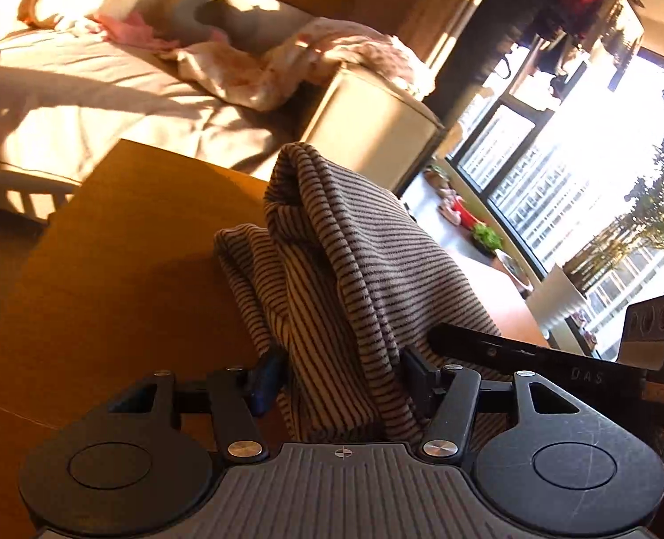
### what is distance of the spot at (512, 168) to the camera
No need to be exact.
2546 mm.

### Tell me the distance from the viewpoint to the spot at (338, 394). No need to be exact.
124 mm.

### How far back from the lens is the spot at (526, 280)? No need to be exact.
2031 mm.

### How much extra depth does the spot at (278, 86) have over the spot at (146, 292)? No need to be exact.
416 mm.

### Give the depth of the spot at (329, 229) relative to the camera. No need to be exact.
137 mm.

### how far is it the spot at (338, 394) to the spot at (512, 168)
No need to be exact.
3056 mm.

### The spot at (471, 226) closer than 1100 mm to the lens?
Nope.

